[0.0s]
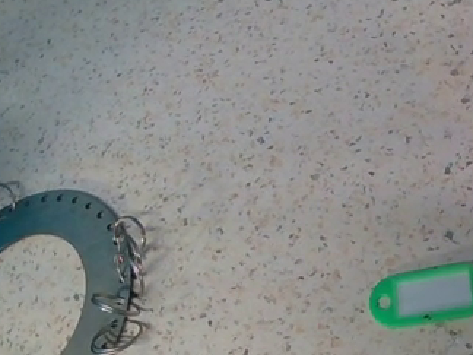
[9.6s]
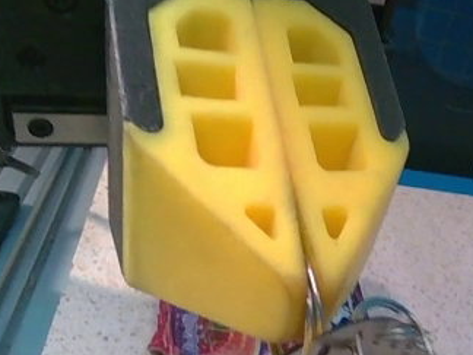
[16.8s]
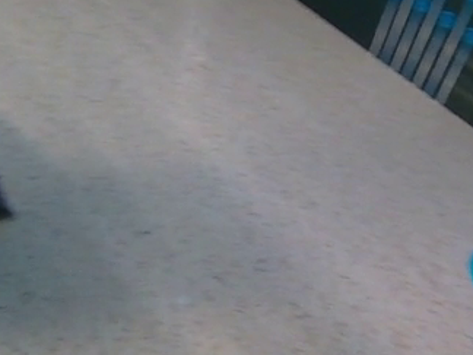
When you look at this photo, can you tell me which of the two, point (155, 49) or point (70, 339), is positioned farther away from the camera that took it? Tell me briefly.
Point (155, 49), I'd say.
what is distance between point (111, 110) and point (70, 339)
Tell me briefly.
Roughly 9.3 inches.
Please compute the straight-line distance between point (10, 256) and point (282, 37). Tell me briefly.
Just about 17.1 inches.
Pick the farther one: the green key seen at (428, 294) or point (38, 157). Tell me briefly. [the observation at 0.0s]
I'd go with point (38, 157).
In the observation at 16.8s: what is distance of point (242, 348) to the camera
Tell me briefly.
The camera is 14.1 inches from point (242, 348).
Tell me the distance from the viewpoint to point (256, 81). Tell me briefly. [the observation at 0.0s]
Depth: 12.6 inches.
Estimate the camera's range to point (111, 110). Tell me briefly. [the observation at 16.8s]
It's roughly 20.8 inches from the lens.
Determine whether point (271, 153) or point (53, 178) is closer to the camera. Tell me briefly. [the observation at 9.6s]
Closer: point (271, 153)
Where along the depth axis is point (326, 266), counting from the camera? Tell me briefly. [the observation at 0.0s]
It's 9.7 inches away.
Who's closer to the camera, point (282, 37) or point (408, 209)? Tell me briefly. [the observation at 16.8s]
Point (408, 209), I think.
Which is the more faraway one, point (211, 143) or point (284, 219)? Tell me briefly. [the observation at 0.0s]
The farther one is point (211, 143).
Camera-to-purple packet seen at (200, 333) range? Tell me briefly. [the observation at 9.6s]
I'd say 15.0 inches.
